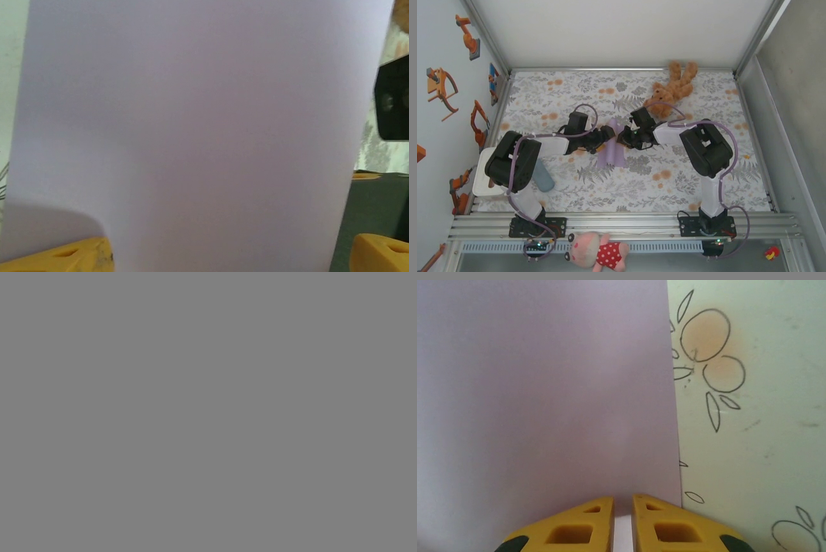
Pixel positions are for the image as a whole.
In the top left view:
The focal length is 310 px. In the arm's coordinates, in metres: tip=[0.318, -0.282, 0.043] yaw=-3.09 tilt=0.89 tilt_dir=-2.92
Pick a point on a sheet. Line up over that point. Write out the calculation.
Sheet: pixel (196, 130)
Going straight down, the gripper lands at: (226, 248)
Offset right in the picture ≈ -0.002 m
Offset up in the picture ≈ 0.037 m
Picture right, in the arm's axes = (cos(yaw), sin(yaw)) = (cos(-3.09), sin(-3.09)) = (-0.999, -0.052)
Picture up, in the arm's axes = (-sin(yaw), cos(yaw)) = (0.052, -0.999)
Move = offset right * picture right + offset up * picture up = -0.002 * (-0.999, -0.052) + 0.037 * (0.052, -0.999) = (0.004, -0.037) m
Target = tip + move = (0.318, -0.282) + (0.004, -0.037) = (0.322, -0.319) m
Length of the move = sqrt(0.004^2 + (-0.037)^2) = 0.037 m
Lined up before moving (within 0.02 m)? 0.037 >= 0.02, so no
